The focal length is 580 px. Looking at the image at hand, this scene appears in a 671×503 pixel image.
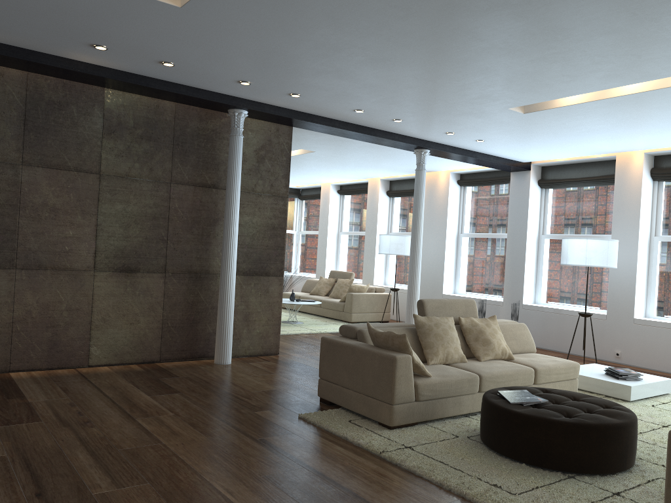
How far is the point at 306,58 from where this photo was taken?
500 cm

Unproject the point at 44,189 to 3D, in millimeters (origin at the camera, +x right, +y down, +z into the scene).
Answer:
(-2861, -608, 5708)

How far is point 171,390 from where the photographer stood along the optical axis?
5.31 metres

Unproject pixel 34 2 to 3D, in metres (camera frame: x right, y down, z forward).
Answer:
(-2.15, -1.78, 4.15)

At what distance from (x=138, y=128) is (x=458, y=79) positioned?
11.1ft

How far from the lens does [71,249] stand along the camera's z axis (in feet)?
19.3

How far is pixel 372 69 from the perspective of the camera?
17.0 feet

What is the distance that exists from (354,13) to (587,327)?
6.56 m

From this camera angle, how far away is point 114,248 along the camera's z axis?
241 inches

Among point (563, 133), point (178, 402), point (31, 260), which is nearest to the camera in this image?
point (178, 402)

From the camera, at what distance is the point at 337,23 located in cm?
420

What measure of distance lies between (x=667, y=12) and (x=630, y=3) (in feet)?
0.96

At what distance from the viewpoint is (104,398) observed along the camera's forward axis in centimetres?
489

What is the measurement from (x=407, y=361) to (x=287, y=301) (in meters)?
6.11

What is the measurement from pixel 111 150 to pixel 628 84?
16.6 ft

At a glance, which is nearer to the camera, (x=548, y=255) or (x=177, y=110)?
(x=177, y=110)

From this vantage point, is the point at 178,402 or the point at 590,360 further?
the point at 590,360

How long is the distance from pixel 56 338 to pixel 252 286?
7.35ft

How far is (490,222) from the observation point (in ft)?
35.1

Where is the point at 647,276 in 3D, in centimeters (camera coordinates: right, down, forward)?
(446, 36, 832)

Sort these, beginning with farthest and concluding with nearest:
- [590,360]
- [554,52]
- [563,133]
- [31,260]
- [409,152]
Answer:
[409,152] → [590,360] → [563,133] → [31,260] → [554,52]

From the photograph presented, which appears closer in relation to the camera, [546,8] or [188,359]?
[546,8]

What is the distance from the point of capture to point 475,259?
10899mm
